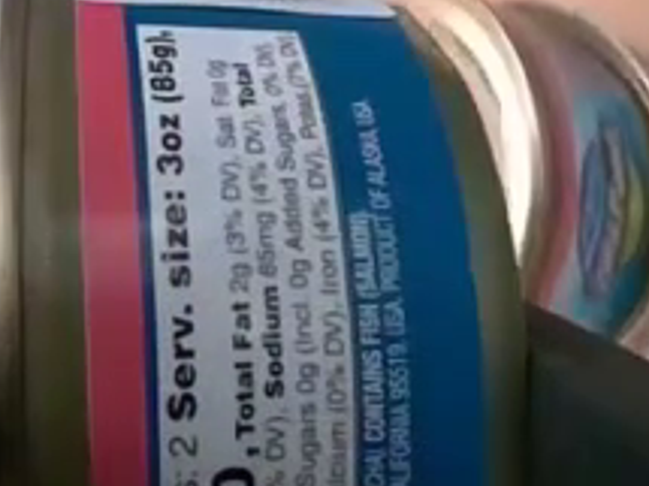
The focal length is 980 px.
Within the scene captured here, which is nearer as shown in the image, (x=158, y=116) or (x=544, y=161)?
(x=158, y=116)

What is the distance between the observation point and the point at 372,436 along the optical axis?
0.079m

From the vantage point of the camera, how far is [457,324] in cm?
8.3

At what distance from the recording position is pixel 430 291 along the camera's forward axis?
3.26 inches

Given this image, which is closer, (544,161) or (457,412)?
(457,412)

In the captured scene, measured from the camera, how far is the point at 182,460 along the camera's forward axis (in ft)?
0.245

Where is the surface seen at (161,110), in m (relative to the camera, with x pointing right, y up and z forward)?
(-0.014, 0.011, 0.081)

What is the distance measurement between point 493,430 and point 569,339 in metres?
0.012

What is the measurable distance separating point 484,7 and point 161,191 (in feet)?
0.371

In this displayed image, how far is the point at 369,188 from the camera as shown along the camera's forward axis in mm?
84

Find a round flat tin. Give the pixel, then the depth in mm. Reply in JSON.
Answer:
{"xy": [276, 321], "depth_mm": 78}

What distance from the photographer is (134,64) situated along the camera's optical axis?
8.3cm

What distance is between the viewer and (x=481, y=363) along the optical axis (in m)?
0.084

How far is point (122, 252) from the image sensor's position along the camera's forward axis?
75 millimetres

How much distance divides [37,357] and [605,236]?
129 mm

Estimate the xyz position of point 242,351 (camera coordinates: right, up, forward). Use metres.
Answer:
(-0.007, -0.008, 0.076)

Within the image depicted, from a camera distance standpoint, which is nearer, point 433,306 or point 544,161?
point 433,306

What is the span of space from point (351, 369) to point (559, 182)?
3.98 inches
